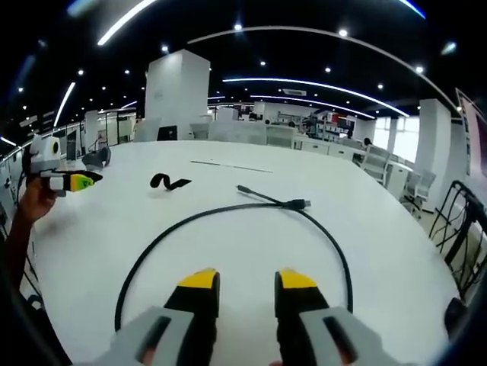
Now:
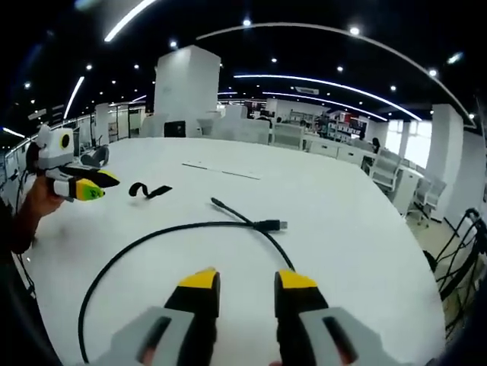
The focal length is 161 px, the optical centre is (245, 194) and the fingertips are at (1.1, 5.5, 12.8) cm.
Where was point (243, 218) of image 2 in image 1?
[272, 200]
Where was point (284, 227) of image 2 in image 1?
[308, 205]
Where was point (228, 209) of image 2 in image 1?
[256, 194]
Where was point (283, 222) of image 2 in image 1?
[307, 201]
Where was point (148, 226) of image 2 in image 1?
[174, 215]
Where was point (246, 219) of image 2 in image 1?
[275, 201]
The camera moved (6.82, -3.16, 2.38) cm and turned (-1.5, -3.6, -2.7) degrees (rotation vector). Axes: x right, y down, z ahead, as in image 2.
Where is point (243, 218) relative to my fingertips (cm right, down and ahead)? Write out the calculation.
Same point in image 1: (272, 200)
Lens distortion: small
Without the rotation = (272, 200) rotated by (1.5, 3.6, 2.7) degrees = (282, 197)
Parallax in x = 282 − 243 = 39 px
Pixels from centre = 282 − 245 = 37 px
Depth = (focal length × move right − pixels from centre × move ahead) ÷ parallax = (161 × 6.82 − 37 × 2.38) ÷ 39 = (1098.02 − 88.06) ÷ 39 = 1009.96 ÷ 39 = 25.9 cm
Right of the camera = (x − centre x) × depth ÷ focal length = (243 − 245) × 25.9 ÷ 161 = -0.3 cm
Down from the camera = (y − centre y) × depth ÷ focal length = (218 − 194) × 25.9 ÷ 161 = 3.9 cm
From the fingertips = (right, down, depth) − fingertips = (-0.3, 3.9, 25.9) − (1.1, 5.5, 12.8) = (-1.4, -1.6, 13.1) cm
Between the fingers? no
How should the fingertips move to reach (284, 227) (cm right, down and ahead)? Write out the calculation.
Same point in image 1: (308, 205)
Lens distortion: too large to triangulate
Depth ≈ 23.5 cm
Right of the camera ≈ 5.9 cm
Down from the camera ≈ 5.0 cm
From the fingertips = (right, down, depth) − fingertips = (5.9, 5.0, 23.5) − (1.1, 5.5, 12.8) = (4.8, -0.5, 10.7) cm
Between the fingers? no
